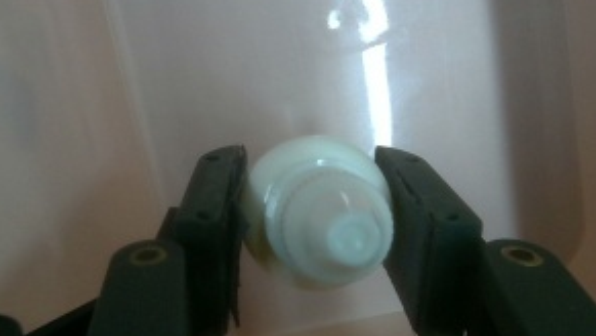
Confirm or deny: the small white bottle is wider than 40 millimeters.
Answer:
No.
Camera-to-small white bottle range? Report lengths in millimeters.
Answer:
74 millimeters.
